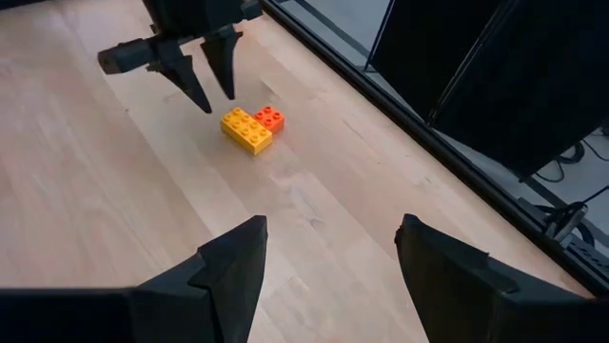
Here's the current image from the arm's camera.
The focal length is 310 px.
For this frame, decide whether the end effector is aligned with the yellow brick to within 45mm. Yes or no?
no
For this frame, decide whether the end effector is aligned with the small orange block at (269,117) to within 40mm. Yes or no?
no
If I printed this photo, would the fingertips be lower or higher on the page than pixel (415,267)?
higher
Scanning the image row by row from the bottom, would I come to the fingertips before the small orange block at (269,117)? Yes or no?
yes
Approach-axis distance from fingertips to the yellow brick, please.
roughly 290mm
